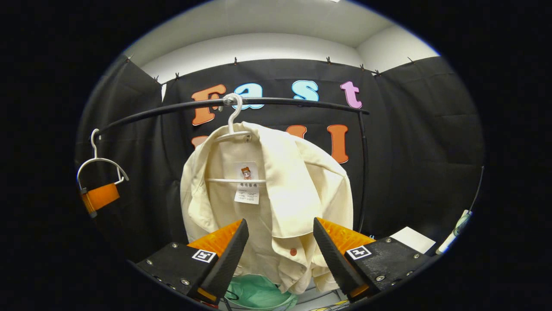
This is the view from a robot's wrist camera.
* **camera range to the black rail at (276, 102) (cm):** 30.6
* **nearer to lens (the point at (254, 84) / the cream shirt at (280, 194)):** cream shirt at (280, 194)
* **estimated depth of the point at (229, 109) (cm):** 90.8
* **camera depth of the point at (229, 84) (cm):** 93.3
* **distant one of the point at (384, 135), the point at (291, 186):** point at (384, 135)
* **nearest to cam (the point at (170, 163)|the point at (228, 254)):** point at (228, 254)
